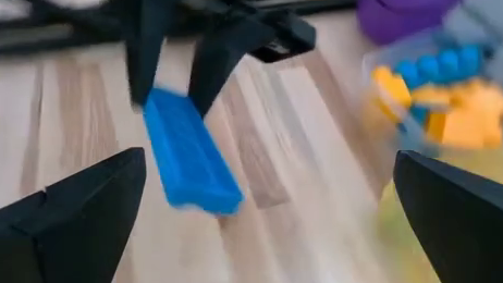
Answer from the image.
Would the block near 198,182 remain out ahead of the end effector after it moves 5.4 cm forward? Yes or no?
No.
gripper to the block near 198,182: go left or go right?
left
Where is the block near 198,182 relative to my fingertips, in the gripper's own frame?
Left: 2.8 cm, down: 2.4 cm, forward: 2.7 cm.
